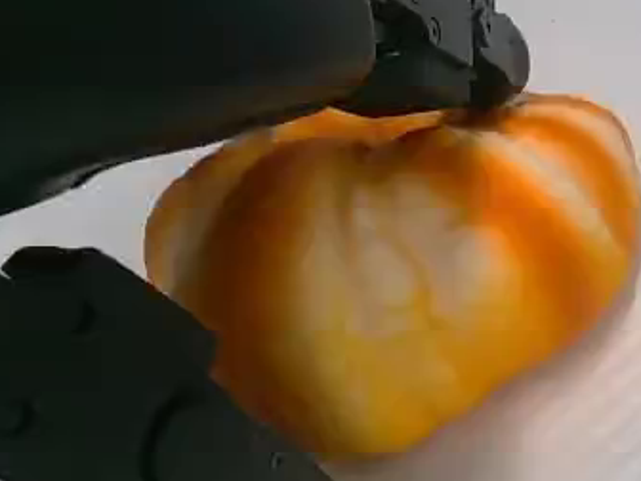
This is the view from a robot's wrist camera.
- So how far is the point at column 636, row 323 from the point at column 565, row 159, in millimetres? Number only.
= 41
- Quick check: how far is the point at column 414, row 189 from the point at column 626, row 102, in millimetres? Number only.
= 93
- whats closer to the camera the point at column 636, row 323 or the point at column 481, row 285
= point at column 481, row 285
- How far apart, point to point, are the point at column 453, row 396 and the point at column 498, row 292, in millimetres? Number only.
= 21
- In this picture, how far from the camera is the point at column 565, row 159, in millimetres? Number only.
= 139
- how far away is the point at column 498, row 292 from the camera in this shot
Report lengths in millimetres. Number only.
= 132
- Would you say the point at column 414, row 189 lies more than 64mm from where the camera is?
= Yes
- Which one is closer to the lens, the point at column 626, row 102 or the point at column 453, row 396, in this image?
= point at column 453, row 396
